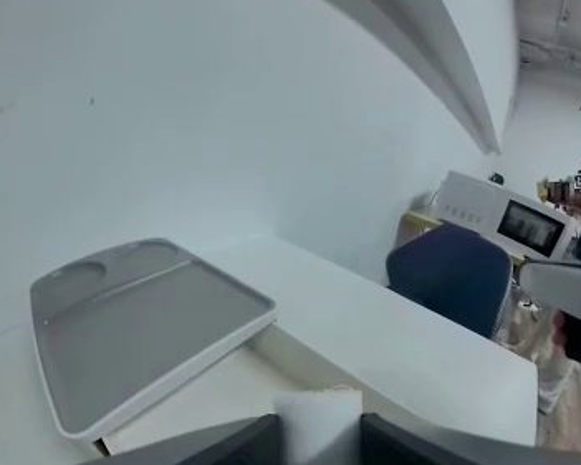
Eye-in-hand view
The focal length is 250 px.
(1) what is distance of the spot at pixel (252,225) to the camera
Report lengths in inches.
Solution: 22.7
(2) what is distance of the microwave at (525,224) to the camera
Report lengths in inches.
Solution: 33.4
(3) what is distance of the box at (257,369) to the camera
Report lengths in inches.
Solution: 8.8
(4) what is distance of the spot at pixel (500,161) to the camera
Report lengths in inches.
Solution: 125.1
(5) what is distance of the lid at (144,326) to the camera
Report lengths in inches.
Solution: 7.3
